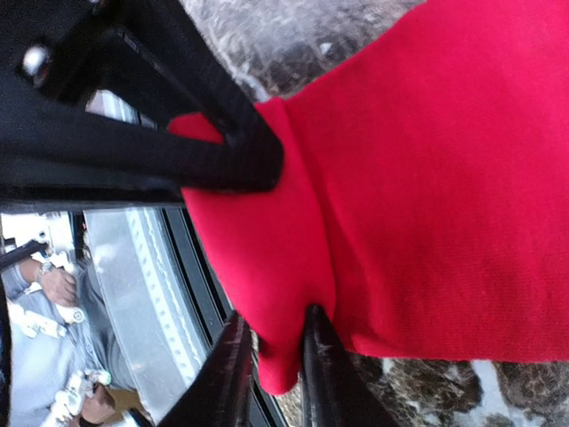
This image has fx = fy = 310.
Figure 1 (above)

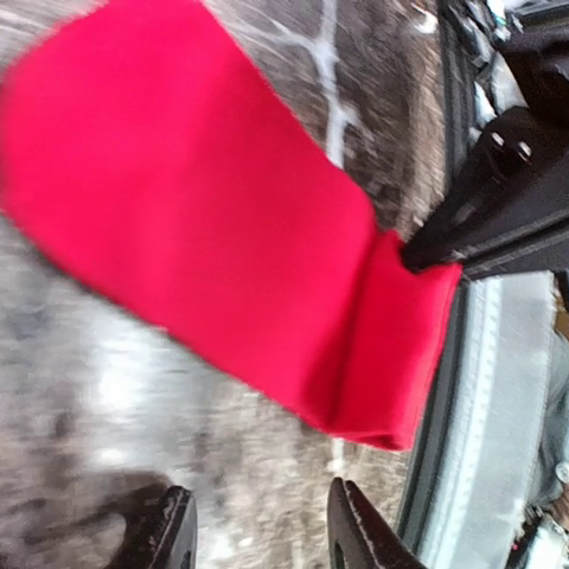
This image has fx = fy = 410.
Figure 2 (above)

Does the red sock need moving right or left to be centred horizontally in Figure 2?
right
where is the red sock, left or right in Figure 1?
right
